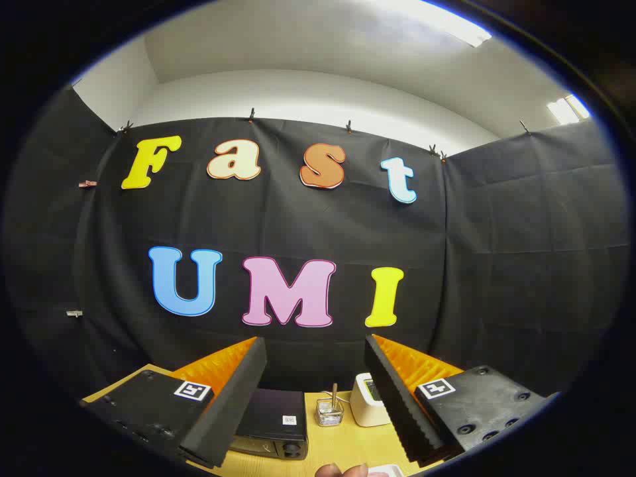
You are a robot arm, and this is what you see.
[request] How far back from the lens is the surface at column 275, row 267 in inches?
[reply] 32.3
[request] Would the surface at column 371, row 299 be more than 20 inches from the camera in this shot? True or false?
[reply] True
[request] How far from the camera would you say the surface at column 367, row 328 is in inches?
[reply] 33.3
